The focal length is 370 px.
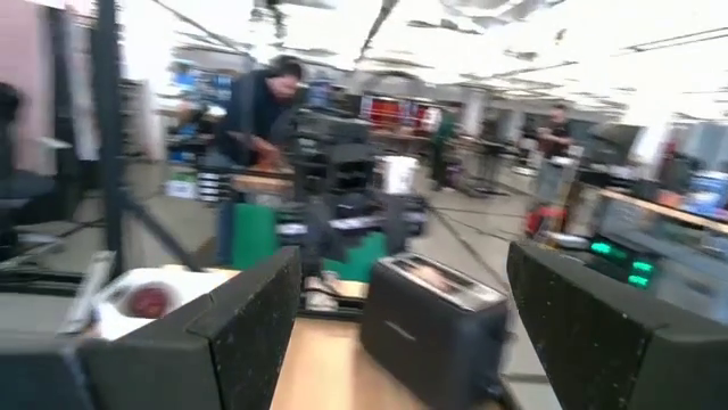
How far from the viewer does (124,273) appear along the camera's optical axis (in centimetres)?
73.7

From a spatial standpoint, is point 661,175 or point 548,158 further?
point 548,158

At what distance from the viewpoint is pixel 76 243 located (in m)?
2.919

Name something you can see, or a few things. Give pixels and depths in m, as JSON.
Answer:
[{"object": "toaster", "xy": [429, 311], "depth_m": 0.550}]

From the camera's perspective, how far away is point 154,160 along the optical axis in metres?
5.059

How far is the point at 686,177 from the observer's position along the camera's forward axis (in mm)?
3039

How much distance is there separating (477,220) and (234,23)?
4100 millimetres

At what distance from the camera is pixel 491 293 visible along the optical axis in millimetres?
582

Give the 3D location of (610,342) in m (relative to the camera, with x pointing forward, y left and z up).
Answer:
(0.066, -0.045, -0.025)

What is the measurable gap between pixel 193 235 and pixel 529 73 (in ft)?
16.727

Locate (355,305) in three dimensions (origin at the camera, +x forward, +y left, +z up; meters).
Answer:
(0.824, 0.015, -0.228)

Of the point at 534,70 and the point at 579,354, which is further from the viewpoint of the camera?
the point at 534,70

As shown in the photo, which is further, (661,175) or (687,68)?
(687,68)

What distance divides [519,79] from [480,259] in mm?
3226

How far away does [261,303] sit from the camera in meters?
0.077

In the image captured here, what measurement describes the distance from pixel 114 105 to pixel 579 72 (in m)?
6.155

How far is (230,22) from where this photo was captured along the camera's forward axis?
458.7 centimetres

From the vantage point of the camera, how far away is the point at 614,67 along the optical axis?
16.823ft
